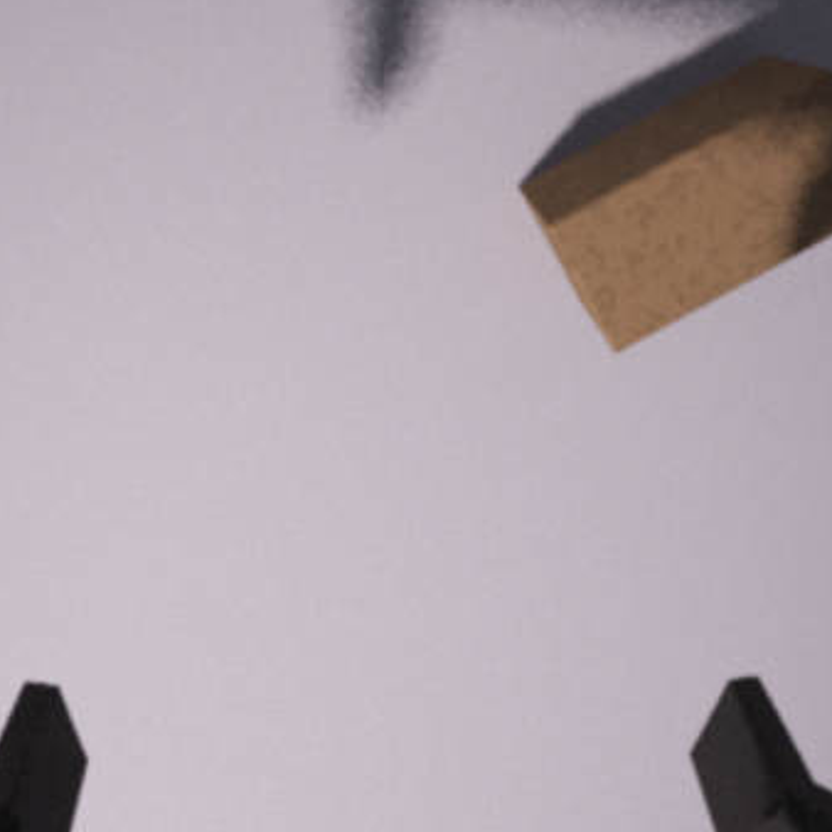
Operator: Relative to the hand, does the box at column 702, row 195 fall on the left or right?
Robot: Right.
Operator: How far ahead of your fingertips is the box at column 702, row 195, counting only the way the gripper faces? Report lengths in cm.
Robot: 9.6 cm.
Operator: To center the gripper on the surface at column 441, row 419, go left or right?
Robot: Right.
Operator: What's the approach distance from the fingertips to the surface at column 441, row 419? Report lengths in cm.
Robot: 13.5 cm.
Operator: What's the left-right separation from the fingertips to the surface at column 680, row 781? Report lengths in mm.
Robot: Right by 170 mm.
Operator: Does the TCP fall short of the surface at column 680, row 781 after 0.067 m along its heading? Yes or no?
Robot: Yes.
